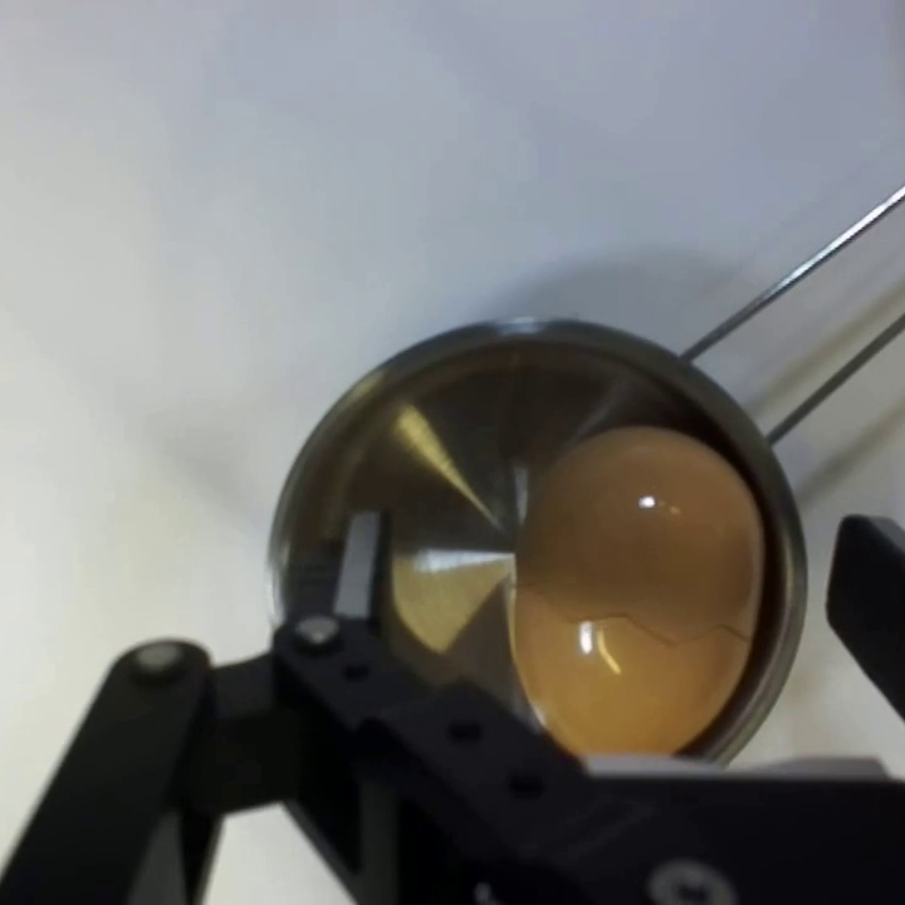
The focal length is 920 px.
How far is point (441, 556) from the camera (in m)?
0.19
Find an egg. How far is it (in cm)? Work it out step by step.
Position in the image: (641, 542)
Edges: (515, 582), (758, 603)
Size in pixels = √((758 − 515)² + (603 − 582)²) = 244 px
Physical size ≈ 4.5 cm
Distance from the camera = focal length × physical size ÷ size in pixels = 920 × 4.5 ÷ 244 = 17.0 cm
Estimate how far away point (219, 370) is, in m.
0.21
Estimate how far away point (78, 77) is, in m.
0.20
